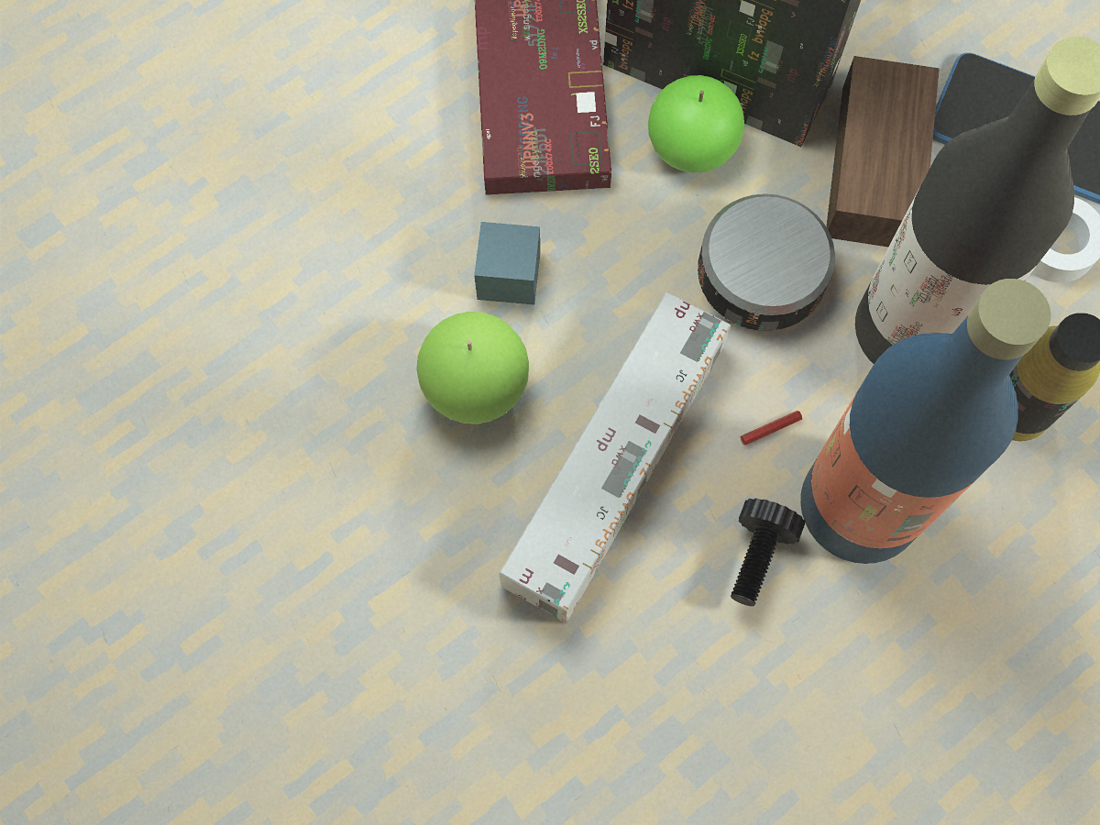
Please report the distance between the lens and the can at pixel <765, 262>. 87.5 centimeters.
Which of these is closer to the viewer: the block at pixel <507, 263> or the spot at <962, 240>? The spot at <962, 240>.
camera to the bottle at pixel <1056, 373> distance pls 78.4 centimeters.
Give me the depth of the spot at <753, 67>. 88.5 centimeters.
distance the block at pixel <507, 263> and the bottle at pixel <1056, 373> 33.4 centimeters.
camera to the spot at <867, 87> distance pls 91.3 centimeters.
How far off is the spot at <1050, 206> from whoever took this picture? 69.1 centimeters.
